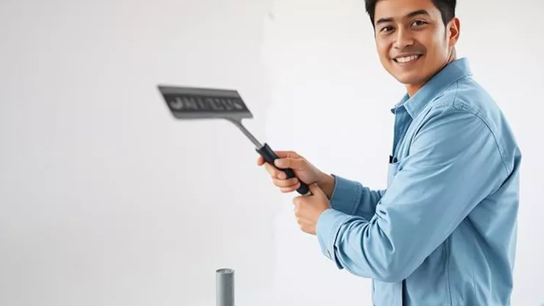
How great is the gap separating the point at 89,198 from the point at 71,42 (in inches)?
19.9

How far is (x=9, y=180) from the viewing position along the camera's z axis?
1.95 m

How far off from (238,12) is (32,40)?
78cm

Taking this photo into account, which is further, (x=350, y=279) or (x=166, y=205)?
(x=350, y=279)

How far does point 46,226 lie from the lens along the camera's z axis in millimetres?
2033

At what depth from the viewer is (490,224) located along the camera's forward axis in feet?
4.39

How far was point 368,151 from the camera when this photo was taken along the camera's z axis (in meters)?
2.97

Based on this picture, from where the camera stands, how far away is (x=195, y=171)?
2.36 m

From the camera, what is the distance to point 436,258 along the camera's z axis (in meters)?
1.35

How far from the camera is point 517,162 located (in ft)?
4.49

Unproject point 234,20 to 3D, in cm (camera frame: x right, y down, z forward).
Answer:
(-14, -50, 240)

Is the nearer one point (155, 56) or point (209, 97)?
point (209, 97)

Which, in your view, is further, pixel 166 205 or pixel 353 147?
pixel 353 147

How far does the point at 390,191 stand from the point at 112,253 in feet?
3.95

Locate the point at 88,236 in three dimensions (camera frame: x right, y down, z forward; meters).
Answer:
(-0.59, 0.27, 2.12)

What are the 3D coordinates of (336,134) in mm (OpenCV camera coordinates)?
(288, -85, 2823)

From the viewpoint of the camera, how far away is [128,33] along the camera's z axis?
2.14 meters

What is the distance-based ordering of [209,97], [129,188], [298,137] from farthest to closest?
[298,137] → [129,188] → [209,97]

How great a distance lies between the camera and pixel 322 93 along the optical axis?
8.98 ft

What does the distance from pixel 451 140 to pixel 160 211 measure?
4.24 feet

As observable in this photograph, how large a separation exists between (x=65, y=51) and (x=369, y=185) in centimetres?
154

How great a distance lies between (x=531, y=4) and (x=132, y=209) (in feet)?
8.96

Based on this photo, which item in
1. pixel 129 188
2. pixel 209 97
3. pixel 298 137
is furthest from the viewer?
pixel 298 137
